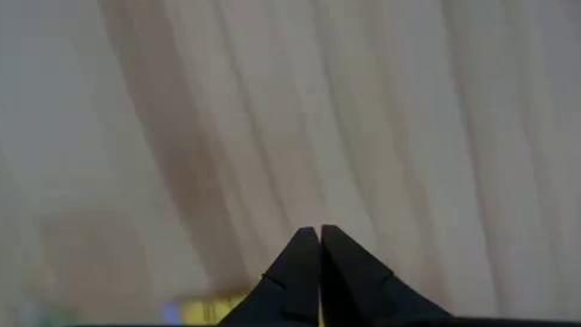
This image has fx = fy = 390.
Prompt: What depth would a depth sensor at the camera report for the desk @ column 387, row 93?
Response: 180 mm, roughly.

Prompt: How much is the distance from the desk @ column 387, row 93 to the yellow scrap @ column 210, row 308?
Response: Looks like 134 mm.

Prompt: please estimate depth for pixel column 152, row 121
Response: 177 mm, roughly.

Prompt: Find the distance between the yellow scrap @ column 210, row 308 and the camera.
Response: Close to 187 mm.

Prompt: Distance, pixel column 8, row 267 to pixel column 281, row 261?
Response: It's about 173 mm.

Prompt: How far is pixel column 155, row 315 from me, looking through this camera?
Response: It's roughly 187 mm from the lens.

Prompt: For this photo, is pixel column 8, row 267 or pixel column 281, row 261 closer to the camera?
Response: Pixel column 281, row 261, it seems.

